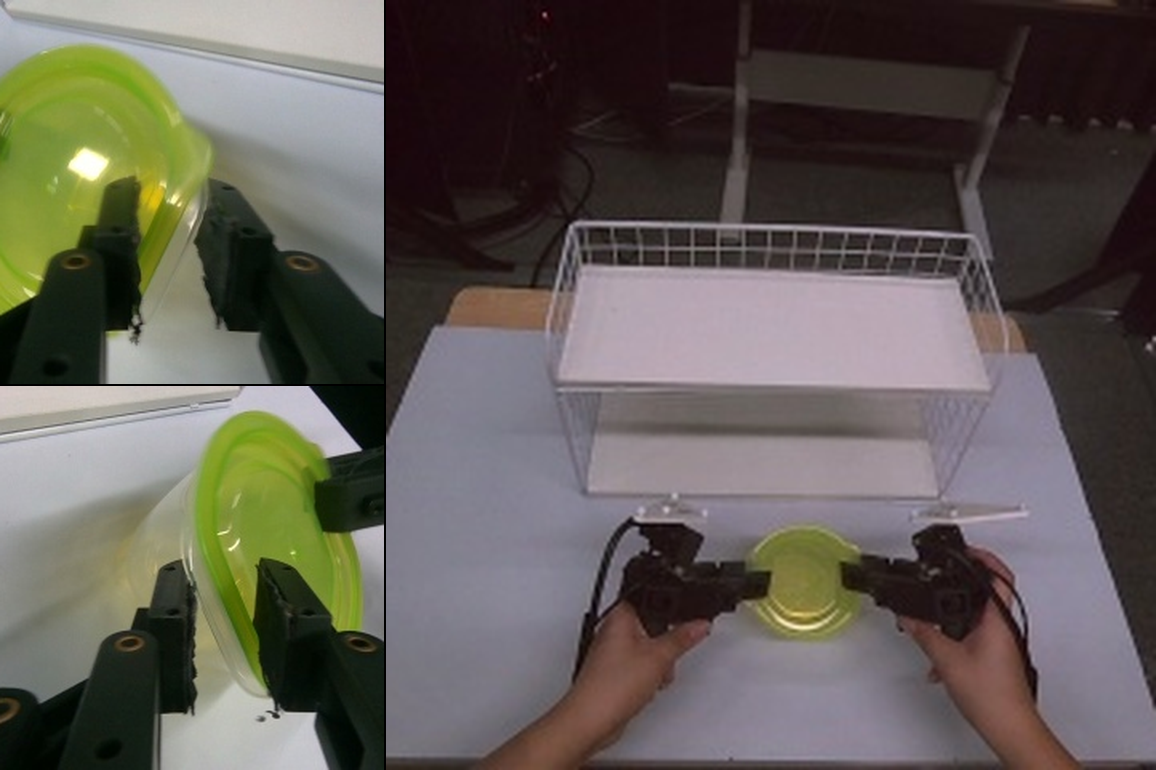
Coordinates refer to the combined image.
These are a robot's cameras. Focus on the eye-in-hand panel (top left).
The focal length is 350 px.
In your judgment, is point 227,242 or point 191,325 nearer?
point 227,242

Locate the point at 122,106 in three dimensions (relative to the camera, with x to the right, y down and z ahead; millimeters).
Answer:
(-26, -32, 128)

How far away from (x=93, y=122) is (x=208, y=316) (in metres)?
0.09

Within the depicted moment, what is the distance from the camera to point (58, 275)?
6.3 cm

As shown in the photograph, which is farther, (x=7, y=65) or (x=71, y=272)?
(x=7, y=65)

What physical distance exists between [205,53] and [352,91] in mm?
82

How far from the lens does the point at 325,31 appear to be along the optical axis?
7.16 inches

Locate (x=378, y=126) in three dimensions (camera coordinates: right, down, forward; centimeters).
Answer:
(8.1, -2.9, 16.9)

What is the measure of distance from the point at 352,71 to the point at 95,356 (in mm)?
172

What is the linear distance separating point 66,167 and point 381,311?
5.05 inches

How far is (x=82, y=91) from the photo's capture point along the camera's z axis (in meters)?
0.13

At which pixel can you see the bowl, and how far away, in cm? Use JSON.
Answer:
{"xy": [59, 184], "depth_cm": 13.1}

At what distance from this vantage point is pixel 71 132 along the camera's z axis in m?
0.13

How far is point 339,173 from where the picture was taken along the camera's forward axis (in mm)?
164

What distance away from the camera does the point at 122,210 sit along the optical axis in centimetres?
8.7

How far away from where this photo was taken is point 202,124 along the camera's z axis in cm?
19.3

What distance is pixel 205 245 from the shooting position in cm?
9.9

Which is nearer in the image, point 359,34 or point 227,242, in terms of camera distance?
point 227,242
